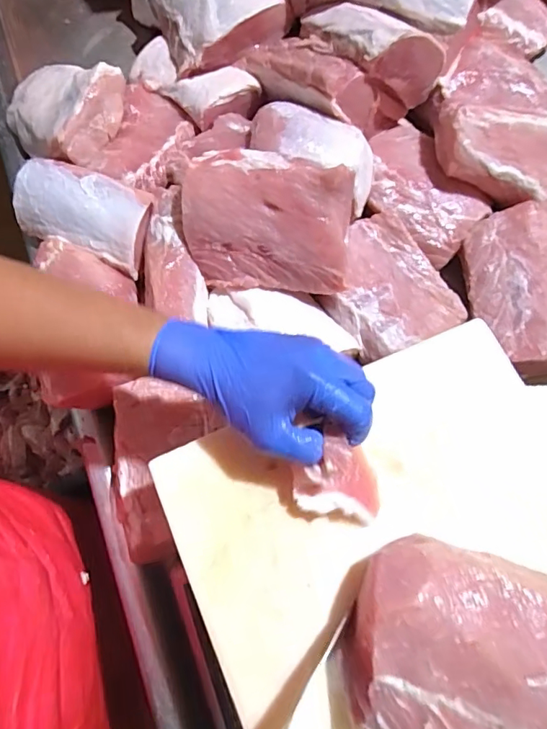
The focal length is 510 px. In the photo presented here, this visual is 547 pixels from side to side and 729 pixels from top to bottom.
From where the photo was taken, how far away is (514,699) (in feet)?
1.08

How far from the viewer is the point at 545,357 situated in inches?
20.23

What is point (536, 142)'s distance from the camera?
54.0 centimetres

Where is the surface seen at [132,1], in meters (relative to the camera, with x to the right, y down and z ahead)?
(-0.183, -0.475, 0.603)

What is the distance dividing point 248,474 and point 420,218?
34.3 cm

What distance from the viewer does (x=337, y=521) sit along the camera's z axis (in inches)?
15.67

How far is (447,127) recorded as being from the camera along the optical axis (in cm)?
53.6

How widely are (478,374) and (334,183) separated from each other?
0.21 meters

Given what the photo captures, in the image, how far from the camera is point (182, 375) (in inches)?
14.19

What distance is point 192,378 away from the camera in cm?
36.1

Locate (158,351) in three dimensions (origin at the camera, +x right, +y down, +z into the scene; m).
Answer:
(-0.083, -0.011, 0.355)

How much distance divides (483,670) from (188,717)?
0.869 feet

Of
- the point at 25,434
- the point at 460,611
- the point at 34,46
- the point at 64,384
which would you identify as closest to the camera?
the point at 460,611

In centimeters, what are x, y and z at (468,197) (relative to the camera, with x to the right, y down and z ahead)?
(21.1, -18.6, 56.2)

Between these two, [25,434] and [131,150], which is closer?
[131,150]

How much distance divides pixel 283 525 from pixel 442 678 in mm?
129

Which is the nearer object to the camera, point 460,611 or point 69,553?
point 460,611

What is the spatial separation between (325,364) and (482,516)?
185 mm

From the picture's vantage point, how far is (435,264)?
55.3 centimetres

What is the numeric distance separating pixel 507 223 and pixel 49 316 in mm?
474

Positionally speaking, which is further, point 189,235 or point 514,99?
point 514,99

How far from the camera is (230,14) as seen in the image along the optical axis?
513mm

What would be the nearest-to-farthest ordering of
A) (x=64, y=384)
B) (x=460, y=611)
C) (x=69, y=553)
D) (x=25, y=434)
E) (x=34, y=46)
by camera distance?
(x=460, y=611) < (x=64, y=384) < (x=69, y=553) < (x=34, y=46) < (x=25, y=434)
